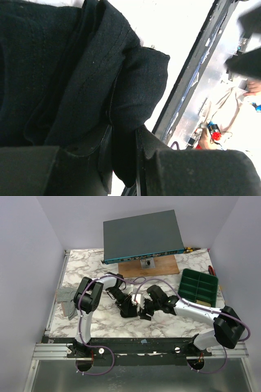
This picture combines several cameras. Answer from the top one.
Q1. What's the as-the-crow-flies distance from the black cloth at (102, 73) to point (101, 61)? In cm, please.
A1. 0.8

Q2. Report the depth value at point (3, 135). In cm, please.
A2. 7.6

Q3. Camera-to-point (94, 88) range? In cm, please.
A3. 9.4

